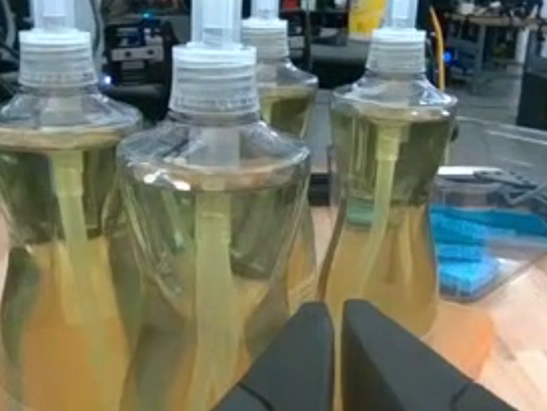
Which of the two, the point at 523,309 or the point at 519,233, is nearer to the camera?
the point at 523,309

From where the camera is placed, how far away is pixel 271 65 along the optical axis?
365 millimetres

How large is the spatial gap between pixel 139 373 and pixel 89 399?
35 mm

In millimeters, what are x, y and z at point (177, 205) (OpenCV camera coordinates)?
(-29, 0, 199)

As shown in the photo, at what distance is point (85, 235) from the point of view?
246mm

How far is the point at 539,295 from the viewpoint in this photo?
55.8 centimetres

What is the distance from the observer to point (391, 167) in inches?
12.26

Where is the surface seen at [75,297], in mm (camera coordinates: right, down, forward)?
(-77, 36, 251)

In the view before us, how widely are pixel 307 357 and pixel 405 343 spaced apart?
14 millimetres

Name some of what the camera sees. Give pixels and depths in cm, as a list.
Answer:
- sponges [469,249]: 60.7 cm

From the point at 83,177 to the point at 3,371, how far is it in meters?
0.096

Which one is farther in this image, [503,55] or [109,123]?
[503,55]

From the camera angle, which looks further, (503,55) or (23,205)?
(503,55)

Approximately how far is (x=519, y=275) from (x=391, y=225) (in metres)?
0.328

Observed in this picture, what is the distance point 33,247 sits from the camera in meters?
0.245

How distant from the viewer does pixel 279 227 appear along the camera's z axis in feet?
0.674

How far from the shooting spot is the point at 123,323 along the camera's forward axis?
262 mm

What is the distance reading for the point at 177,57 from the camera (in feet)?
0.646
